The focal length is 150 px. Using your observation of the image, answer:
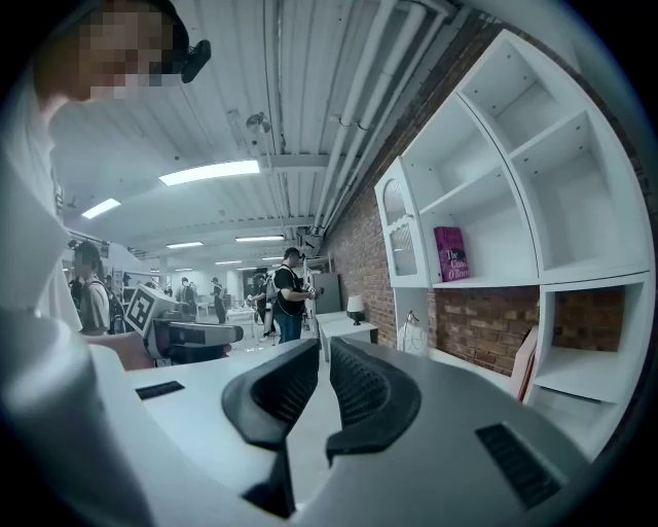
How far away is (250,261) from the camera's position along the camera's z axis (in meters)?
3.748

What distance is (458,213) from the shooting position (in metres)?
0.589

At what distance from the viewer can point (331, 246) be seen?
3.782 metres

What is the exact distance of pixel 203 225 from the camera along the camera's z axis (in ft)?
10.510

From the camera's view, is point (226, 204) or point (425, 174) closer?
point (425, 174)

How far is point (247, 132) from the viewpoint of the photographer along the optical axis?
1241mm

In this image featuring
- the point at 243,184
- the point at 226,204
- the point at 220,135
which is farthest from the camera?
the point at 226,204

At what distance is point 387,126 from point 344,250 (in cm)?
200.8

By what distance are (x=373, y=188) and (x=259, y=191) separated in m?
1.967

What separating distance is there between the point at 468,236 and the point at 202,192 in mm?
3364

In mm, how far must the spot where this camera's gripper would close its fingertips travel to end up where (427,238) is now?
695

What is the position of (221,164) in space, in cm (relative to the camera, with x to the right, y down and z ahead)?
(-104.5, -98.6, 121.2)

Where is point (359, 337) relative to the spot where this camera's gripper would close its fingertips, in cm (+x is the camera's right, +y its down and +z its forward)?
(38.4, 79.9, 156.2)

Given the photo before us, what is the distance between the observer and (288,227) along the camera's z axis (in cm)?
400.9

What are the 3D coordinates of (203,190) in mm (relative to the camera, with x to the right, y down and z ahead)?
(-2072, -1213, 2055)

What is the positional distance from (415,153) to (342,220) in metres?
2.169

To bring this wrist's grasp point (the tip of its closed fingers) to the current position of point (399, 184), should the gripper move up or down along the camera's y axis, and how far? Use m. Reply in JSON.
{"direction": "up", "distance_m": 0.453}

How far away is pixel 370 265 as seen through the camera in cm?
182.8

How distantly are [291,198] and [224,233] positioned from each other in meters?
2.012

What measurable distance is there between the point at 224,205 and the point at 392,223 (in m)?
3.159

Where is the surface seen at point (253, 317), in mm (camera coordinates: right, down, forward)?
(-1737, 1290, 3372)

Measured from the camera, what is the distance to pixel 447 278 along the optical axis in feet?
1.884

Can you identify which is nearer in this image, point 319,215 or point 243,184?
point 243,184

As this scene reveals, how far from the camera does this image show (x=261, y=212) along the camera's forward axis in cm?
323.9

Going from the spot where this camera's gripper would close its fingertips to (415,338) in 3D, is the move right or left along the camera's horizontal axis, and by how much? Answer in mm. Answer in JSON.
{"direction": "right", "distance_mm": 389}

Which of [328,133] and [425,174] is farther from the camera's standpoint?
[328,133]

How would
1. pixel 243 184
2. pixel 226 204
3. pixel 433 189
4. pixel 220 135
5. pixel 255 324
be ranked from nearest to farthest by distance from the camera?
pixel 433 189
pixel 220 135
pixel 243 184
pixel 226 204
pixel 255 324
